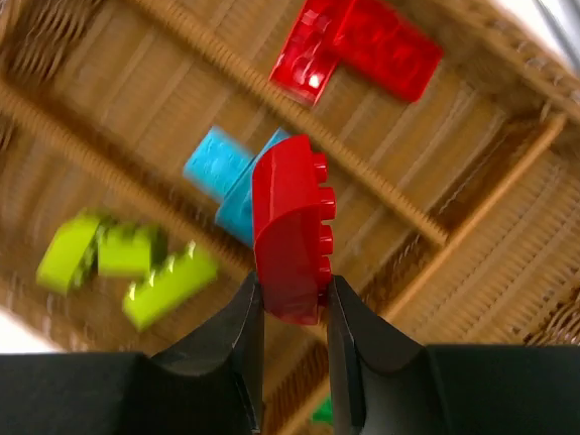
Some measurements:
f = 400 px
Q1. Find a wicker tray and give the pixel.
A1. (498, 249)

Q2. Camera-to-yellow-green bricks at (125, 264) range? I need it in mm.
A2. about 243 mm

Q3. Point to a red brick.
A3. (293, 229)

